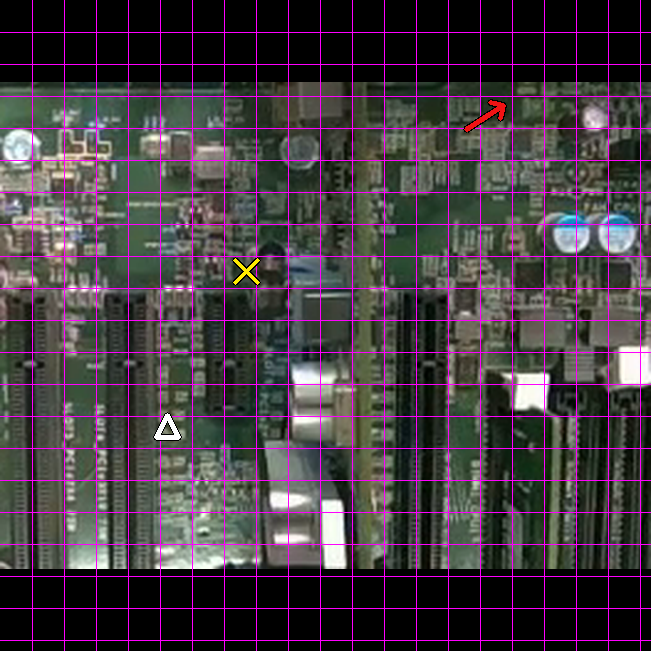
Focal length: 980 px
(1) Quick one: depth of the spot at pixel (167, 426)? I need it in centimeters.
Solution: Roughly 20.8 centimeters from the viewpoint.
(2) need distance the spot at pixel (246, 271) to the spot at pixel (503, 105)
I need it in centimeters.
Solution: It's about 6.5 centimeters.
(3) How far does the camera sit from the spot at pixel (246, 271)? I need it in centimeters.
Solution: The depth is 20.7 centimeters.
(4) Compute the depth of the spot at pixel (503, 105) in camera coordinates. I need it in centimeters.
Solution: Roughly 20.8 centimeters from the viewpoint.
